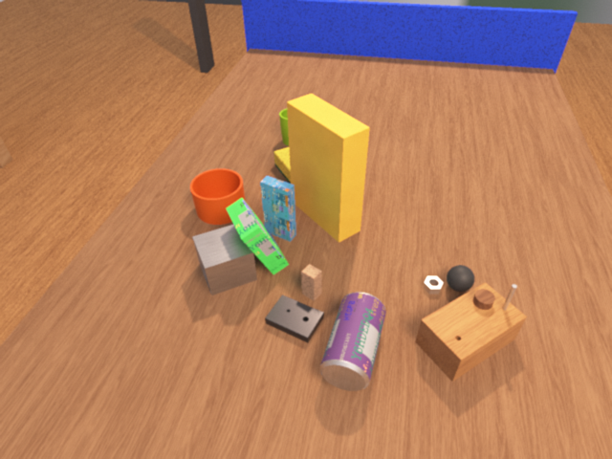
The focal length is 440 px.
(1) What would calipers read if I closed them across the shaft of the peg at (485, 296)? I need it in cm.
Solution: 2.7 cm
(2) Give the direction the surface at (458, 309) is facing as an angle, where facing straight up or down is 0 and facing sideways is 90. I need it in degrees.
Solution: 0°
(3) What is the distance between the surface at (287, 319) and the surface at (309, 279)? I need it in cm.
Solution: 6.8 cm
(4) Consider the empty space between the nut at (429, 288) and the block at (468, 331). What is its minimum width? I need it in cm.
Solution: 4.7 cm
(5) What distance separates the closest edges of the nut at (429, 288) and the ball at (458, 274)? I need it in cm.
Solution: 0.6 cm
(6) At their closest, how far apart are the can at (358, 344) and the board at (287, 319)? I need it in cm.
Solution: 2.7 cm
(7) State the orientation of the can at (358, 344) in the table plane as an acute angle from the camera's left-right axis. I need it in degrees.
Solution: 72°
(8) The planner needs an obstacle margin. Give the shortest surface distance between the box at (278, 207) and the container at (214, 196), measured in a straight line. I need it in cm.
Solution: 6.6 cm
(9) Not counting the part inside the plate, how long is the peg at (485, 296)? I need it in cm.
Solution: 1.4 cm
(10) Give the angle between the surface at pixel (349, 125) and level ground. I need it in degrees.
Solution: 0°
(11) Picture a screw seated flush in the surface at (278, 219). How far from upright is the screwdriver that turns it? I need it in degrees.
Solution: 90°
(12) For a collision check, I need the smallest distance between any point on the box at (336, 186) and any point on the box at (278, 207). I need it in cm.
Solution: 4.9 cm
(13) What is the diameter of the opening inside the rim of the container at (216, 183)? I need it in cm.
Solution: 9.0 cm
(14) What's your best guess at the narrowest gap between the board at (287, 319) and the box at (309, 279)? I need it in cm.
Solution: 2.1 cm
